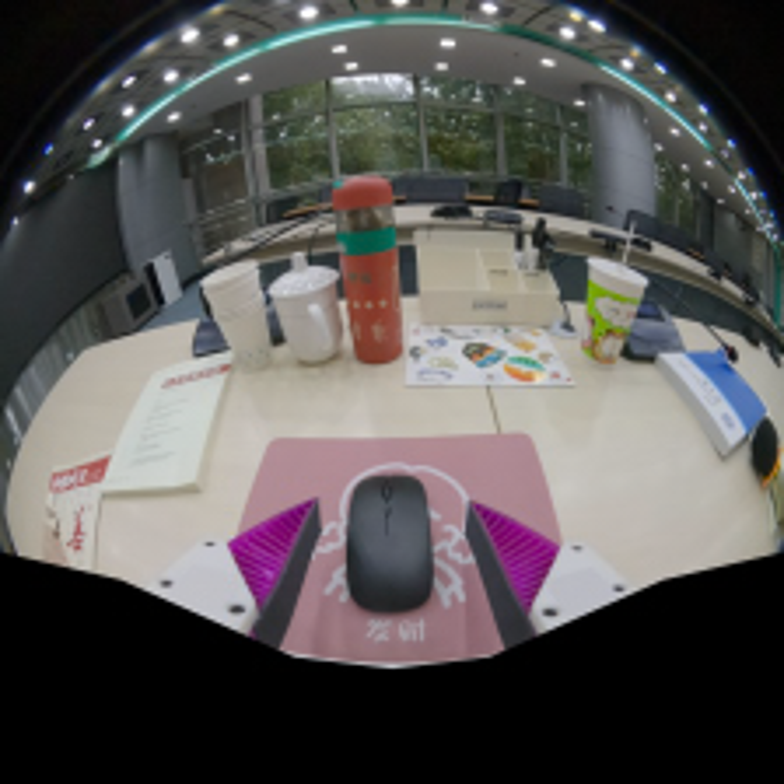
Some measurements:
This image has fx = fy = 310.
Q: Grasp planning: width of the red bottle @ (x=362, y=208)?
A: 5.8 cm
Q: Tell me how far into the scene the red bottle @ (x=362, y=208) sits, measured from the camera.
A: 27.1 cm
